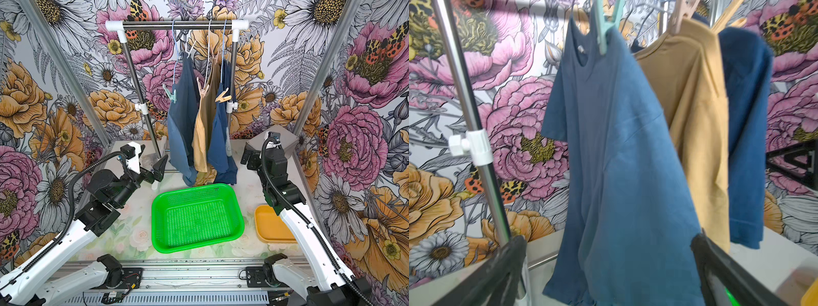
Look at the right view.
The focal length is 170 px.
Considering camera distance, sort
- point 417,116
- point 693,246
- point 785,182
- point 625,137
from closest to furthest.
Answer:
point 693,246 → point 625,137 → point 417,116 → point 785,182

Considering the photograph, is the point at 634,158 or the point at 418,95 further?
the point at 418,95

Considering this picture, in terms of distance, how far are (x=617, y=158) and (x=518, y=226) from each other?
560 mm

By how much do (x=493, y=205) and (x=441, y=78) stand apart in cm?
31.3

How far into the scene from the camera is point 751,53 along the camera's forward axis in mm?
185

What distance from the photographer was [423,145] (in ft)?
1.29

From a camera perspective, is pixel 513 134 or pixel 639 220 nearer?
pixel 639 220

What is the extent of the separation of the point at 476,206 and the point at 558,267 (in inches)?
11.16

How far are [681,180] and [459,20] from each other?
0.54 metres

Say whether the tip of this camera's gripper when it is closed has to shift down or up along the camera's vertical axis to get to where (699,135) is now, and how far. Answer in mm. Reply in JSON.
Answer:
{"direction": "up", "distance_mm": 65}

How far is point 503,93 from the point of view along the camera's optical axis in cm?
44.0

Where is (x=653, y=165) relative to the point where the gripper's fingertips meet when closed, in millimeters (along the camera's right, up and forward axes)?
(35, 38, 54)

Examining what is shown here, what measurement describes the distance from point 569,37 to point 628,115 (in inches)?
11.28

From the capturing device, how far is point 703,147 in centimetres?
18.8

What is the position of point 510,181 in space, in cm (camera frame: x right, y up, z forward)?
(-30.7, -7.8, 51.2)

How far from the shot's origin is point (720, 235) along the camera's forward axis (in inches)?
8.40

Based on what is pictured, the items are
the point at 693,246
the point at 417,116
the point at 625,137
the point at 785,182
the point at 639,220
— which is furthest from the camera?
the point at 785,182

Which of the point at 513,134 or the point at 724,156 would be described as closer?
the point at 724,156

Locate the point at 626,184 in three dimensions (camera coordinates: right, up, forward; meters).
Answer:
(0.012, -0.028, 0.166)

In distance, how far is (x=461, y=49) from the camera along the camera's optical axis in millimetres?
222

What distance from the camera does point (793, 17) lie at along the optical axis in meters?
0.51

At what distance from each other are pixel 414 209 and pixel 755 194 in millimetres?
705

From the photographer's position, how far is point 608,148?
16.1cm

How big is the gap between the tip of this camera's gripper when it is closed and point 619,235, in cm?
9.9

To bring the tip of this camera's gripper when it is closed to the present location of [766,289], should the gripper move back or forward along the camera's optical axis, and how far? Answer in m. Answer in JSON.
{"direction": "back", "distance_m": 0.035}

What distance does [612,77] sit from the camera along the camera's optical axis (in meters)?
0.16

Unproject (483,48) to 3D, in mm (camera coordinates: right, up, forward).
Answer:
(-307, 232, 394)
